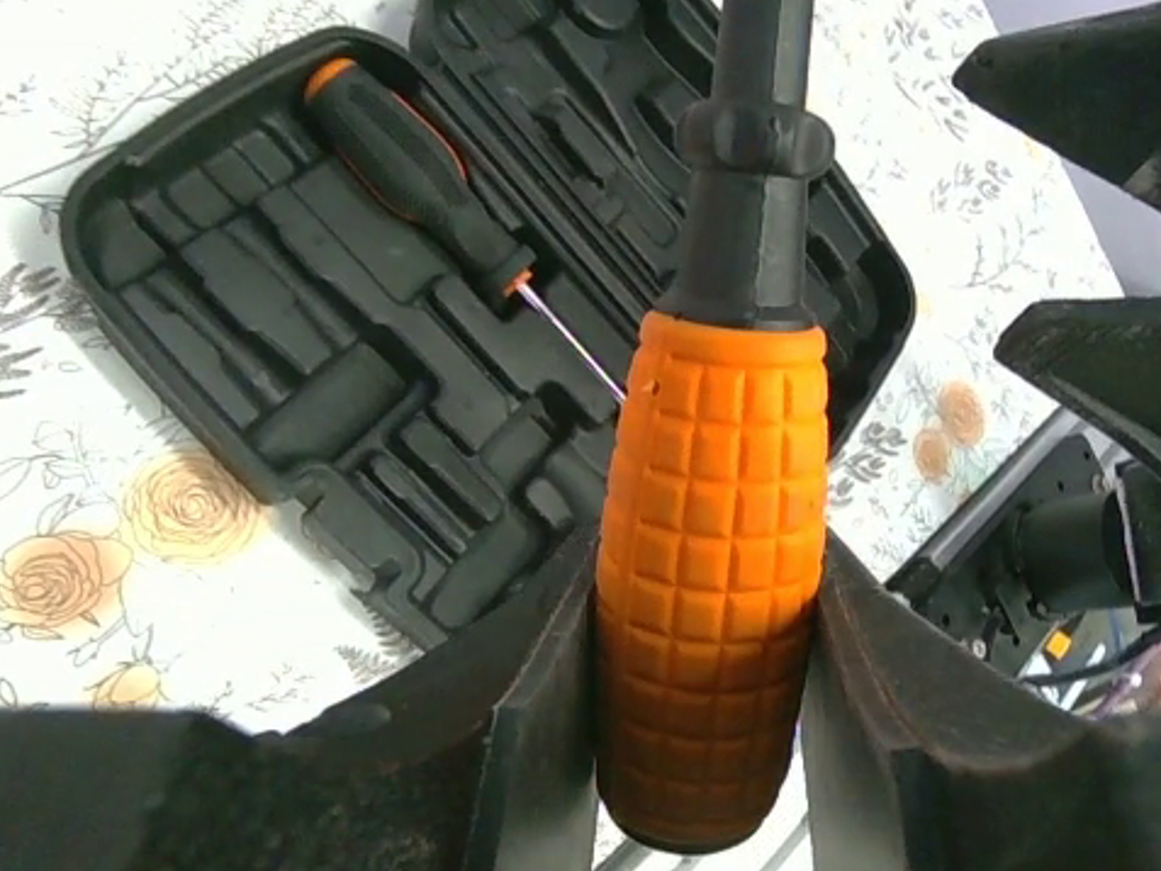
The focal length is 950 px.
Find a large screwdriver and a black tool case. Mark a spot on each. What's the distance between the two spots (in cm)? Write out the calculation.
Large screwdriver: at (716, 487), depth ≈ 9.9 cm
Black tool case: at (322, 346), depth ≈ 30.1 cm
Offset in the image plane ≈ 13.2 cm
Depth offset = 30.1 - 9.9 = 20.2 cm
Straight-line distance = √(offset in the image plane² + depth offset²) = √(13.2² + 20.2²) = 24.1 cm
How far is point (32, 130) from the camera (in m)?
0.287
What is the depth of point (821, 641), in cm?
10.9
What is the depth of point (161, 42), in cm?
31.6
